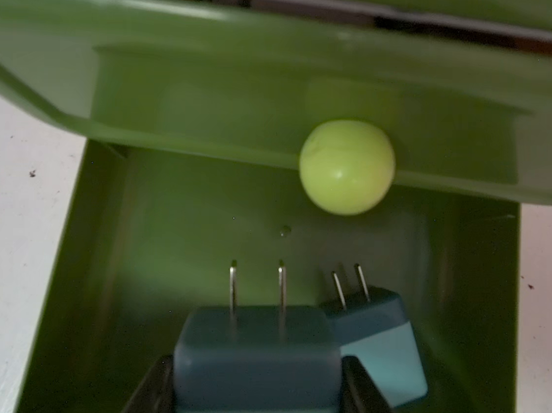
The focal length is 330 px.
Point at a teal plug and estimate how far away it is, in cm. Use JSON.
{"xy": [258, 361], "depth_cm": 7.1}
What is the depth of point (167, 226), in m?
0.19
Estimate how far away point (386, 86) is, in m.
0.06
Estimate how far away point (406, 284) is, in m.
0.18
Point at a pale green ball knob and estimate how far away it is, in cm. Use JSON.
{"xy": [346, 157], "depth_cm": 7.5}
